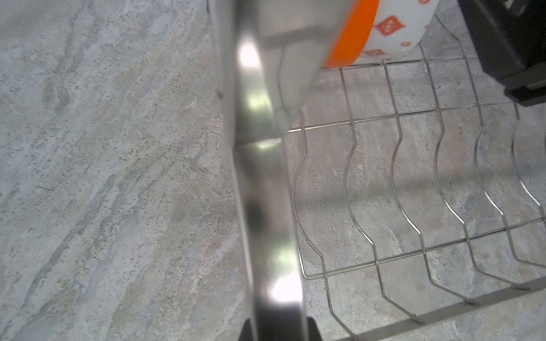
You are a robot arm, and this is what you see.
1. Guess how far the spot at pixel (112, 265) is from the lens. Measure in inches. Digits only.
7.2
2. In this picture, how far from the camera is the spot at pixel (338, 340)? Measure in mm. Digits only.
194
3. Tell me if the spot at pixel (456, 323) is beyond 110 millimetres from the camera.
yes
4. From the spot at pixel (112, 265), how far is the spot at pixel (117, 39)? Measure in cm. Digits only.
16.1
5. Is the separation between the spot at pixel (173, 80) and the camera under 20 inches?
yes
